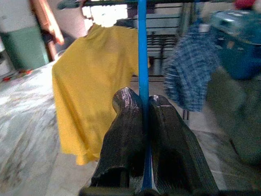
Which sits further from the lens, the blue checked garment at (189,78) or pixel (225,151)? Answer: Pixel (225,151).
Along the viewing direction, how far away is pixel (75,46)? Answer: 51.9 cm.
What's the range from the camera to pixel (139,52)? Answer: 10.4 cm.
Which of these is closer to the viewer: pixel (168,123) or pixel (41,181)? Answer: Pixel (168,123).
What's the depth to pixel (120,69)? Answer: 63.8 cm.
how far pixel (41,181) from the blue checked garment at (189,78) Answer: 90.5 cm.
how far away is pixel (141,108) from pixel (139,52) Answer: 4.2 cm.
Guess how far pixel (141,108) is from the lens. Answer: 8.0 cm.
